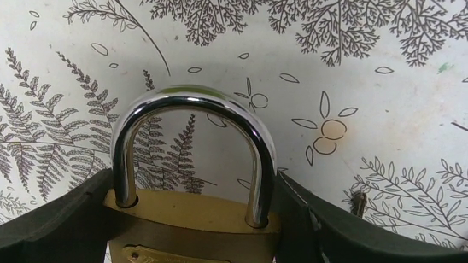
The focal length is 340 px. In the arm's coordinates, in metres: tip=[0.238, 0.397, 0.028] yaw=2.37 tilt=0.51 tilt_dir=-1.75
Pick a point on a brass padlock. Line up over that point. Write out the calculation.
Brass padlock: at (186, 247)
Spot straight below the gripper: (191, 178)
Gap right in the picture: about 0.009 m
Gap up in the picture: about -0.006 m
Picture right, in the arm's axes = (cos(yaw), sin(yaw)) = (cos(2.37), sin(2.37)) = (-0.717, 0.697)
Picture up, in the arm's axes = (-sin(yaw), cos(yaw)) = (-0.697, -0.717)
Move = gap right * picture right + gap up * picture up = 0.009 * (-0.717, 0.697) + (-0.006) * (-0.697, -0.717) = (-0.002, 0.011) m
Goal = tip + move = (0.238, 0.397) + (-0.002, 0.011) = (0.236, 0.408) m
Distance to move = sqrt((-0.002)^2 + 0.011^2) = 0.011 m
Lined up to begin with (within 0.02 m)? 0.011 < 0.02, so yes
